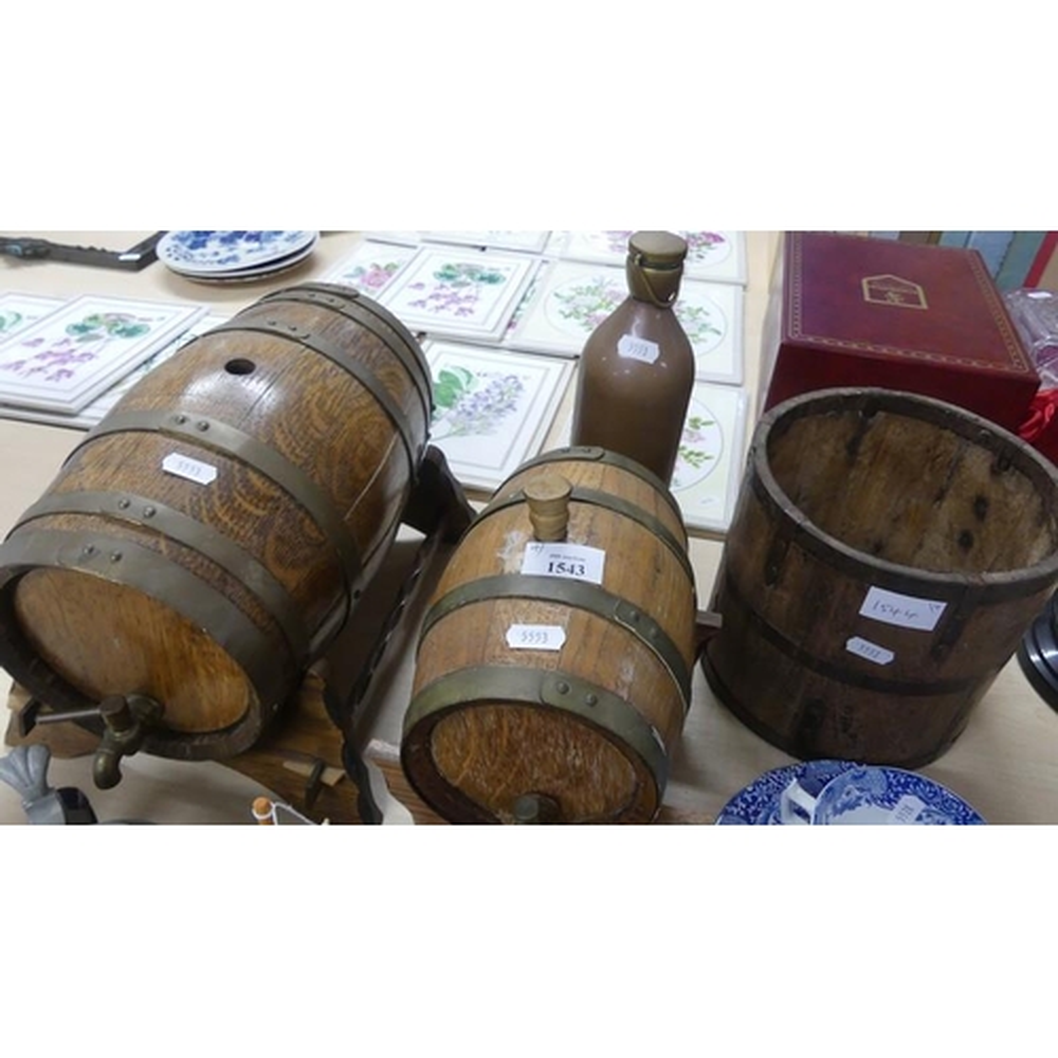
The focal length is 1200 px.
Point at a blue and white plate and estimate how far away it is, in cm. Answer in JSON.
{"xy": [851, 796], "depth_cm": 76.4}
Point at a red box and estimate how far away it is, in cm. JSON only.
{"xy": [894, 324], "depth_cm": 105.9}
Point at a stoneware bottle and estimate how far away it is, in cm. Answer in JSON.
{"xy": [640, 362], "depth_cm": 89.8}
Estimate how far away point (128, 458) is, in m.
0.72
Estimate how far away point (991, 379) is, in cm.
100.3
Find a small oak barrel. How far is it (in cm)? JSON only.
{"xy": [582, 663], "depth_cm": 66.3}
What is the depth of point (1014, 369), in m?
1.00
